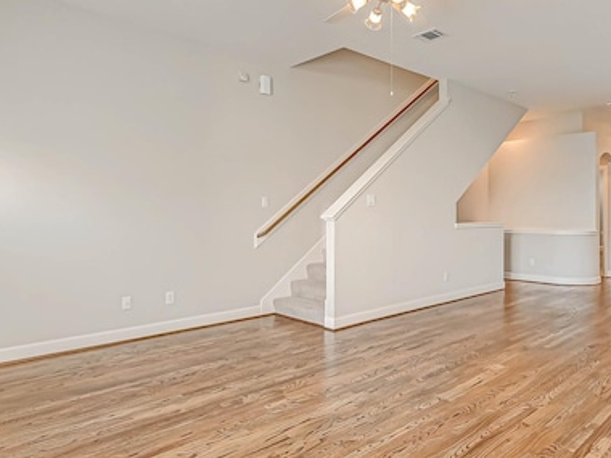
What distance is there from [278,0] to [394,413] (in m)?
3.36

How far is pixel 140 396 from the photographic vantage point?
342 centimetres

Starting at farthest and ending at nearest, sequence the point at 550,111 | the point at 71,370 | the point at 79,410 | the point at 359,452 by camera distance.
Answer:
the point at 550,111, the point at 71,370, the point at 79,410, the point at 359,452

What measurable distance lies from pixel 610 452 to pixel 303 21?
4.02m

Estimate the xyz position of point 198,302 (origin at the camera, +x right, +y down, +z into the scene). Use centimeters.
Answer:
(-114, 78, 521)

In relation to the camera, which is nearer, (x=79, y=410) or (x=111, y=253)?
(x=79, y=410)

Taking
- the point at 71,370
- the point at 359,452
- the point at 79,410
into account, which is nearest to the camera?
the point at 359,452

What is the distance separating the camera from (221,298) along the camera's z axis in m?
5.40

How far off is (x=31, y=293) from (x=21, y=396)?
1014 millimetres

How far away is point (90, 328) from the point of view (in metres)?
4.54

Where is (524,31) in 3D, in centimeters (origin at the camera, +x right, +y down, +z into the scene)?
(222, -200, 433)

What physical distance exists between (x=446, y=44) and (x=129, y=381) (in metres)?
4.42

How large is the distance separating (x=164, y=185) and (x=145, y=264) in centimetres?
82

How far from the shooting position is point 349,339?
183 inches

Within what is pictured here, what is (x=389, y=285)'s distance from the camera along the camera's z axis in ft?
18.4

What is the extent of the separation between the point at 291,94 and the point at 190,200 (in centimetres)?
193

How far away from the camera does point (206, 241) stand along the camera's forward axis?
5.23 meters

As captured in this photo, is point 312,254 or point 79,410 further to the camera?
point 312,254

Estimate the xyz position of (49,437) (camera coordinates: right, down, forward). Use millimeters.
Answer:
(-1445, 1172, 2867)

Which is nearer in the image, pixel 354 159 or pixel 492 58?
pixel 492 58

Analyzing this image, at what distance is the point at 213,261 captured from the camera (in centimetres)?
530

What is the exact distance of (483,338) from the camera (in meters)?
4.61

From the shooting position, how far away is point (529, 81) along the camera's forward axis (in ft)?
19.8
